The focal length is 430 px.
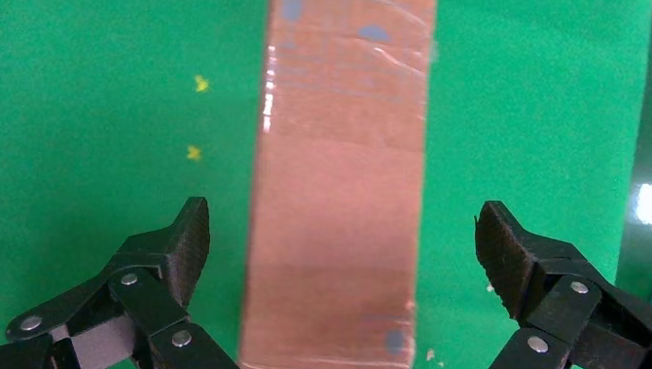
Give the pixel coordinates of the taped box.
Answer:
[343, 164]

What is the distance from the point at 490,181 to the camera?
0.376m

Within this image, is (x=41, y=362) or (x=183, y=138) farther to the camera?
(x=183, y=138)

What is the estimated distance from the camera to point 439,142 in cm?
37.5

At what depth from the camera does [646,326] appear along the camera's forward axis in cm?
9.1

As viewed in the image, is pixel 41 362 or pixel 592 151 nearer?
pixel 41 362

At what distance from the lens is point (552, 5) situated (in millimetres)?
386

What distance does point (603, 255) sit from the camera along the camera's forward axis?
381 millimetres

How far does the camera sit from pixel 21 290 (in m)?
0.333

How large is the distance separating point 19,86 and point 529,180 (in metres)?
0.436

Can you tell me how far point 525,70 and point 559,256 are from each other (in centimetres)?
31.5

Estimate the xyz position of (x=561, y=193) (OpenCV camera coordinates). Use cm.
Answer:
(21.0, 0.8, 38.0)

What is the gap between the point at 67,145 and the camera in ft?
1.111

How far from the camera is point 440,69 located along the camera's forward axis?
1.240 feet

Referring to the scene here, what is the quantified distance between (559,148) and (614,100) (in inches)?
2.76

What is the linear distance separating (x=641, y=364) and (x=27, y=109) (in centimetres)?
40.5

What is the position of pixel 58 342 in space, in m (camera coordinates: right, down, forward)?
(-0.055, 0.033, 0.086)
